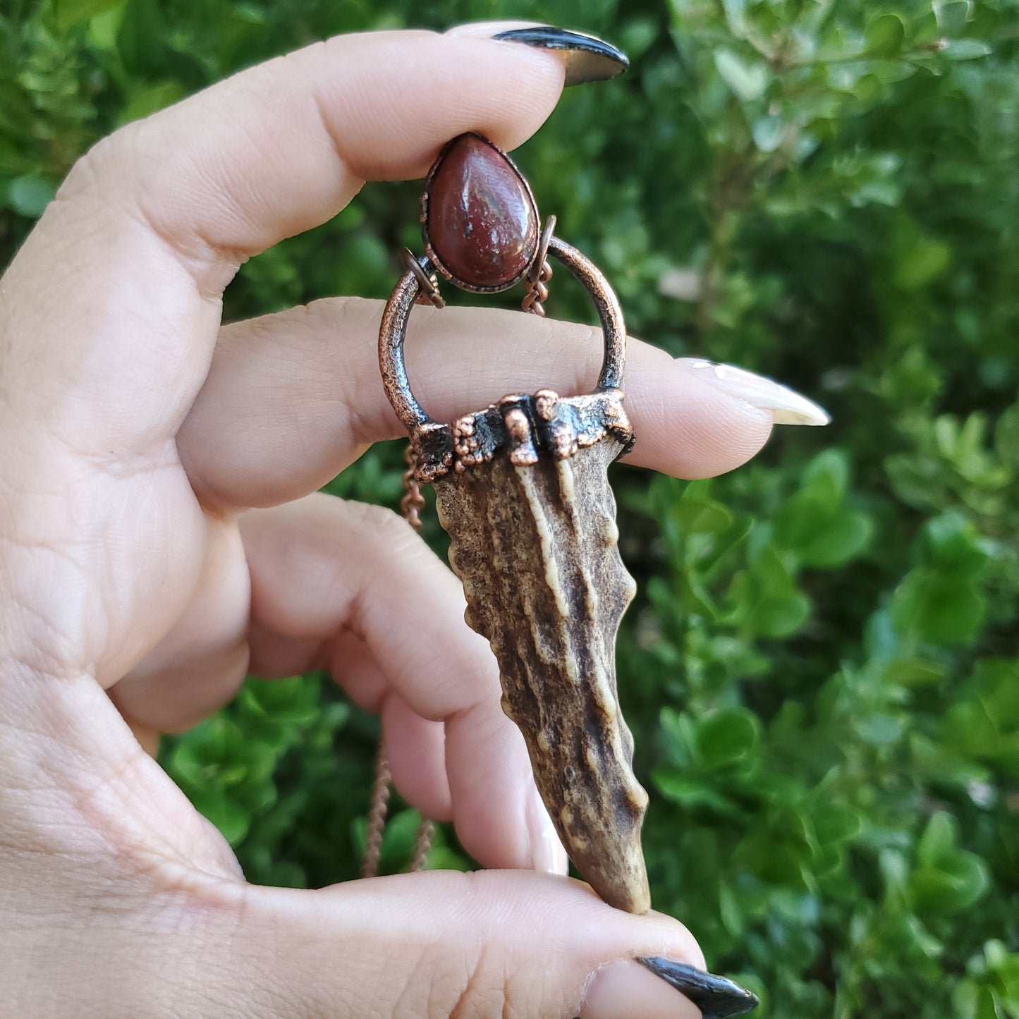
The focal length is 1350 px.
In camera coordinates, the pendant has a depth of 0.139m.
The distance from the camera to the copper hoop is 0.149m.
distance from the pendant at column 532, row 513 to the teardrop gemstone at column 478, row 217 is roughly 0.031m
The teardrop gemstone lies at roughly 0.141m from the camera.
